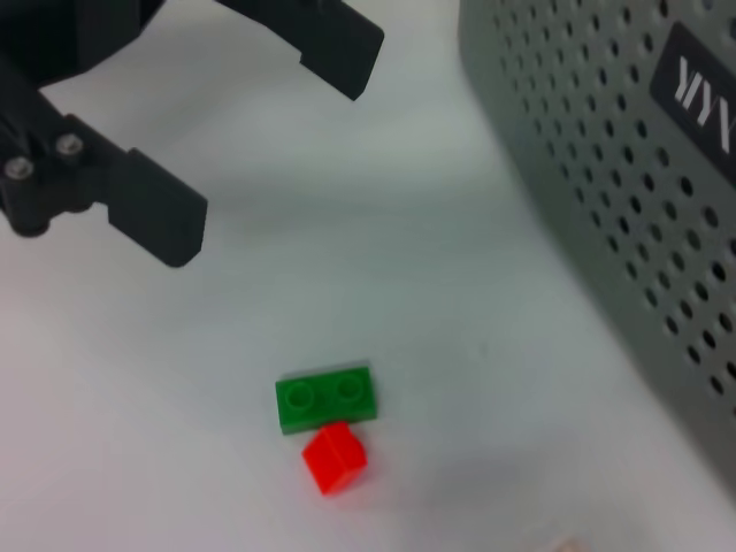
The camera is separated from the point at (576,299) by 10 in.
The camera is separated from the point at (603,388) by 9 in.
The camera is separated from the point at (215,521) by 9 in.
